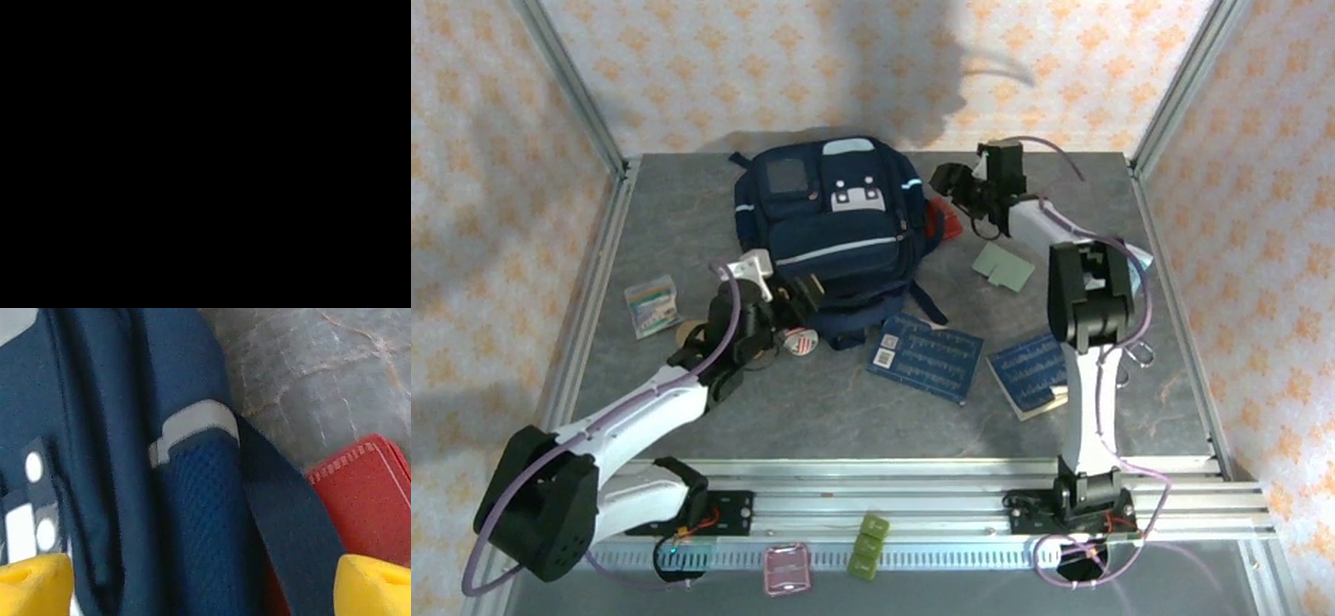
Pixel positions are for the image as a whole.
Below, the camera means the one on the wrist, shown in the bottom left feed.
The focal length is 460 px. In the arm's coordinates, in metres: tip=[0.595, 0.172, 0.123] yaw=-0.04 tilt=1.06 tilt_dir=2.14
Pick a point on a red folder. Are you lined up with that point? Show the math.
Red folder: at (374, 502)
Where the gripper would land, going straight down: (395, 572)
Offset right in the image ≈ 0.001 m
Offset up in the image ≈ 0.023 m
Image right, in the arm's axes = (cos(yaw), sin(yaw)) = (cos(-0.04), sin(-0.04)) = (0.999, -0.040)
Image up, in the arm's axes = (-sin(yaw), cos(yaw)) = (0.040, 0.999)
Move = offset right × image right + offset up × image up = 0.001 × (0.999, -0.040) + 0.023 × (0.040, 0.999) = (0.002, 0.023) m
Goal = tip + move = (0.595, 0.172) + (0.002, 0.023) = (0.597, 0.195) m
Length of the move = √(0.002² + 0.023²) = 0.023 m
Lined up (within 0.02 m)? 0.023 ≥ 0.02, so no
